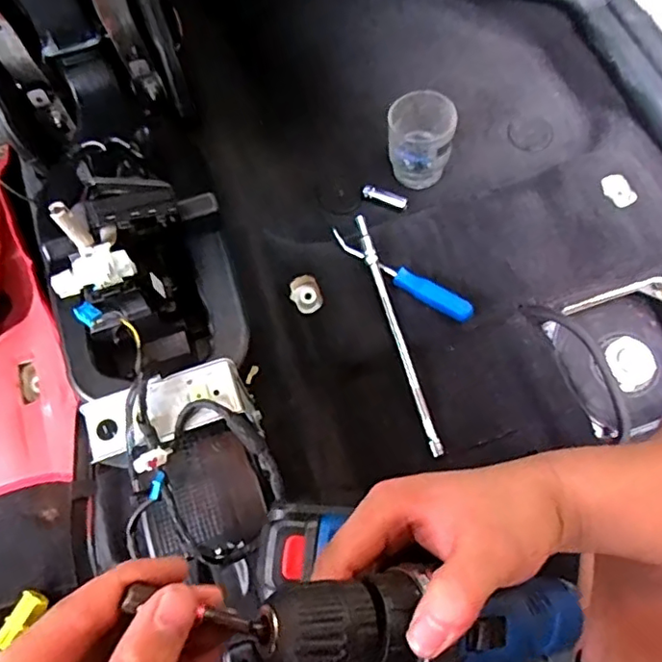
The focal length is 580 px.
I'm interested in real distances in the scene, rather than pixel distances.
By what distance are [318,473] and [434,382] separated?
0.607 feet

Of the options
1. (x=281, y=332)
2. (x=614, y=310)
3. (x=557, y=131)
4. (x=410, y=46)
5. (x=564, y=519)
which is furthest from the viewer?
(x=410, y=46)

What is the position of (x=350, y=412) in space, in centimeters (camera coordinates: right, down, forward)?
(2.3, 9.4, 66.9)

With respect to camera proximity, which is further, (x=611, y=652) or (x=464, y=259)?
(x=464, y=259)

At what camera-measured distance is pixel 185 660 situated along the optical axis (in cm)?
25.2

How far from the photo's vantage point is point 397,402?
68.1 centimetres

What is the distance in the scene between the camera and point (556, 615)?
0.313 m

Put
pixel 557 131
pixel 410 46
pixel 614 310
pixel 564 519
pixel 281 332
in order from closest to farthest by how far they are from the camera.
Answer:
1. pixel 564 519
2. pixel 281 332
3. pixel 614 310
4. pixel 557 131
5. pixel 410 46

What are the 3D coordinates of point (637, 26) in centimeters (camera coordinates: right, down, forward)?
(42.8, -42.6, 81.0)

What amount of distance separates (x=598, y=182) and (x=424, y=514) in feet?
1.934

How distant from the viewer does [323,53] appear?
973mm

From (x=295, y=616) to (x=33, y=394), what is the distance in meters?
0.546

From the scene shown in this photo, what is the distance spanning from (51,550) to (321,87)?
0.783 metres

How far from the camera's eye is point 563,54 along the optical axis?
88.8 cm

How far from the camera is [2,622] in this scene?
621mm

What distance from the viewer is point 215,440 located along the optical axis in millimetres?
542

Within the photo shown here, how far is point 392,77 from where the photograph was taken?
95.8 cm

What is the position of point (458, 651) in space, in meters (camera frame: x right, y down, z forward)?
(0.061, 0.153, 0.277)

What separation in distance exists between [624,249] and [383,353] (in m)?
0.328

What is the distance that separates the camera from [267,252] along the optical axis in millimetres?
715

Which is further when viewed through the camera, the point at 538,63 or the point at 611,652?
the point at 538,63

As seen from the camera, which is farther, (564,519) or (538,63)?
(538,63)

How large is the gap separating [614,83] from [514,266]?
337mm
